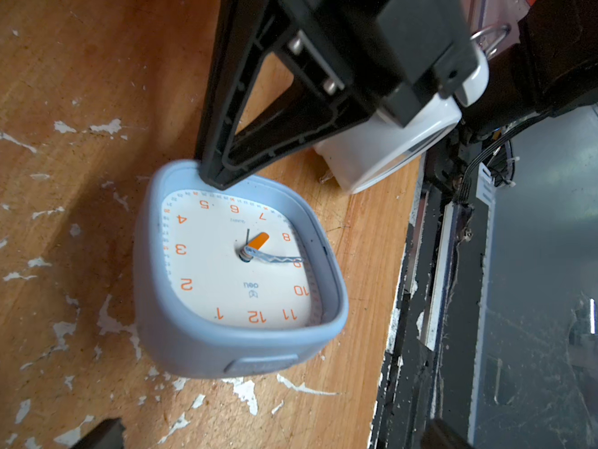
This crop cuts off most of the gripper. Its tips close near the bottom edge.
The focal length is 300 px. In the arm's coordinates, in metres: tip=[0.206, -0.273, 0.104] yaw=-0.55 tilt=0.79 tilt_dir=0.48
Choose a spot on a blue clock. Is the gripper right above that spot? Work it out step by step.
Blue clock: pixel (241, 293)
Spot straight below the gripper: (197, 382)
Gap right in the picture ~ 0.004 m
Gap up in the picture ~ 0.043 m
Picture right, in the arm's axes = (cos(yaw), sin(yaw)) = (cos(-0.55), sin(-0.55)) = (0.853, -0.523)
Picture up, in the arm's axes = (-sin(yaw), cos(yaw)) = (0.523, 0.853)
Move = gap right * picture right + gap up * picture up = 0.004 * (0.853, -0.523) + 0.043 * (0.523, 0.853) = (0.026, 0.035) m
Goal = tip + move = (0.206, -0.273) + (0.026, 0.035) = (0.232, -0.238) m
Distance to move = sqrt(0.026**2 + 0.035**2) = 0.044 m
Lined up (within 0.02 m)? 0.044 >= 0.02, so no
